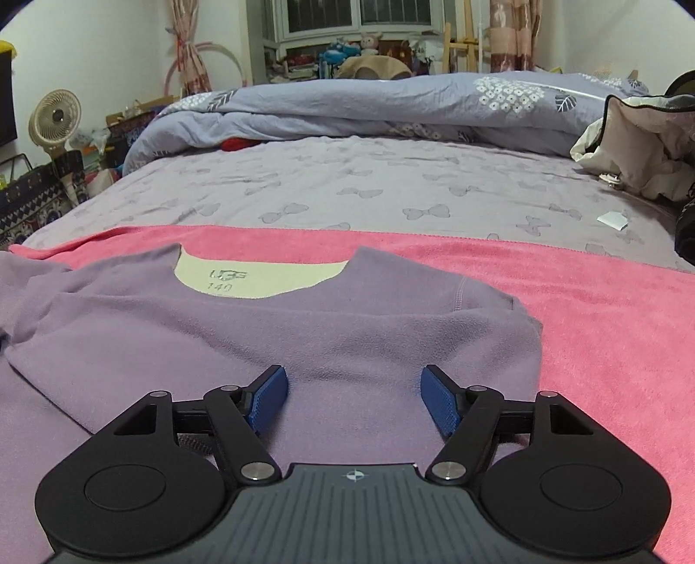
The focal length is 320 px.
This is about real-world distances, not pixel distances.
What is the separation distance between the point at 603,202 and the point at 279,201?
504 mm

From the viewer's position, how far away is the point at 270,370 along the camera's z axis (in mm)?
131

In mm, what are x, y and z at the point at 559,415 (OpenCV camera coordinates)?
(60, 34, 78)

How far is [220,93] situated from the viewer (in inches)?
29.00

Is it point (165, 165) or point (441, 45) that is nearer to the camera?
point (165, 165)

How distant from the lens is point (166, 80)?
1759 mm

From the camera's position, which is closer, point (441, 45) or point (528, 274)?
point (528, 274)

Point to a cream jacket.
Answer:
[643, 143]

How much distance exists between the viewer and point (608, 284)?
8.96 inches

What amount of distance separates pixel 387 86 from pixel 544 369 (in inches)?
29.38

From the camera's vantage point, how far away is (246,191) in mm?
424

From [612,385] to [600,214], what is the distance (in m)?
0.35

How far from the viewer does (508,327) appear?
160mm

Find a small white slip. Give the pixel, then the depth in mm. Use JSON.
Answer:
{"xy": [613, 220], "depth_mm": 347}

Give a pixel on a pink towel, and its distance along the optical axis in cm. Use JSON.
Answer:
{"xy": [586, 304], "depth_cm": 20.6}

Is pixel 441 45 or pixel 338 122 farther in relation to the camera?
pixel 441 45

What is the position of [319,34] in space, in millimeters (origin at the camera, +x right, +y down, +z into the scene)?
(-301, -2287, 2089)

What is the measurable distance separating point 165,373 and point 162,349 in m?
0.02

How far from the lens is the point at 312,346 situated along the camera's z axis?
0.521ft

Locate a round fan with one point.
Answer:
(55, 116)

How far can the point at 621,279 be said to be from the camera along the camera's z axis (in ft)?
0.76
